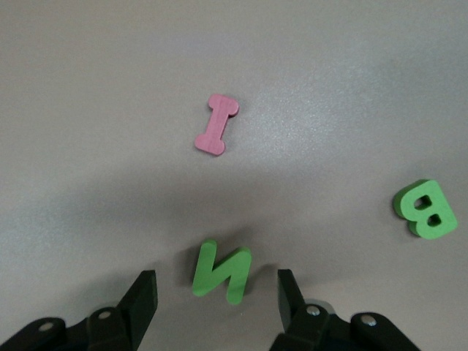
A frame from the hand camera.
Operator: Set the gripper width for the green letter seen at (421,202): how wide is it? In mm, please. No need to be exact. Just the number.
Robot: 24
Operator: the depth at the green letter seen at (421,202)? In mm, please. No need to be exact. Just the number.
Robot: 161
